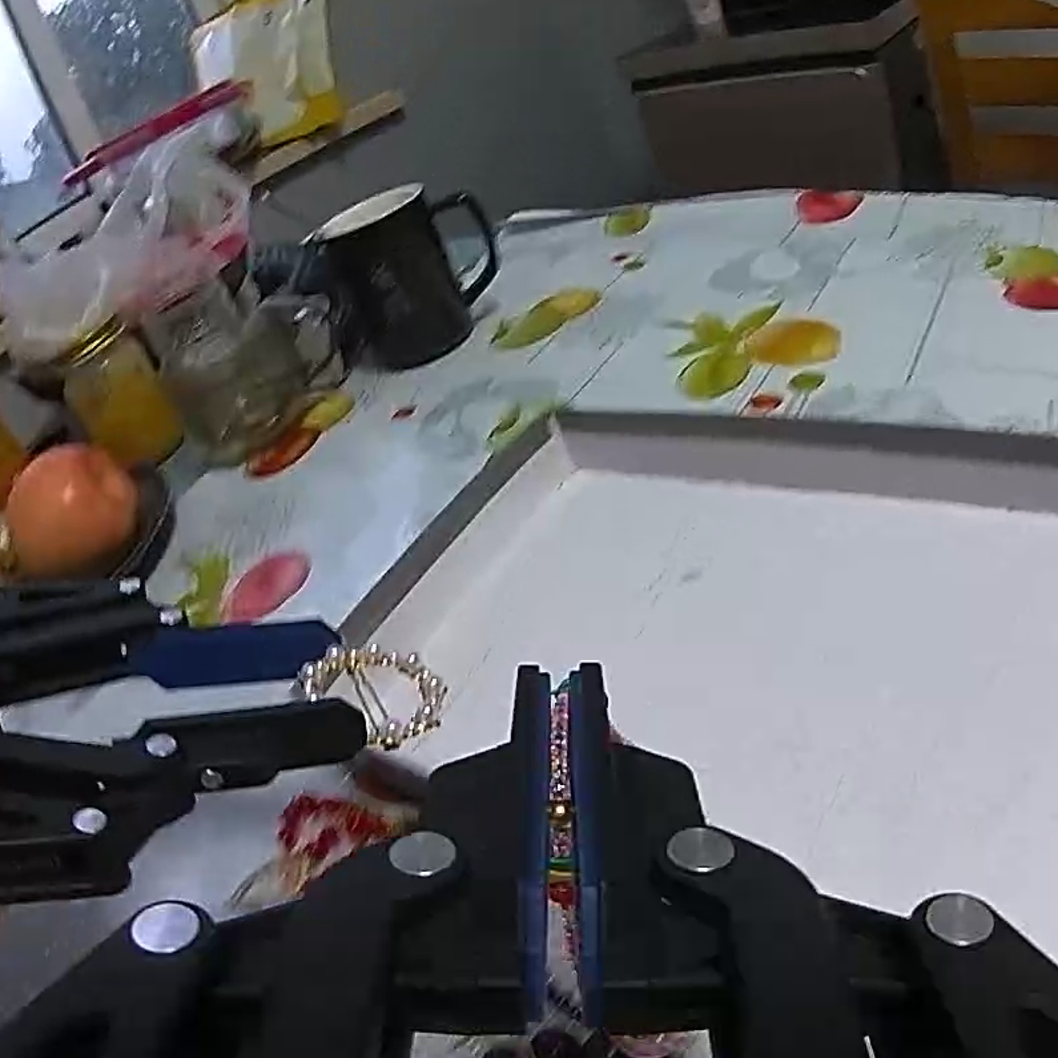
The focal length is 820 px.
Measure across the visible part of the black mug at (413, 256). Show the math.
True span ≈ 12.2 cm
Endpoints: (381, 193), (458, 344)
Span in pixels = √((458 - 381)² + (344 - 193)²) = 169 px
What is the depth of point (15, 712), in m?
0.406
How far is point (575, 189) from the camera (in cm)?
154.4
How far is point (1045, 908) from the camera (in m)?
0.169
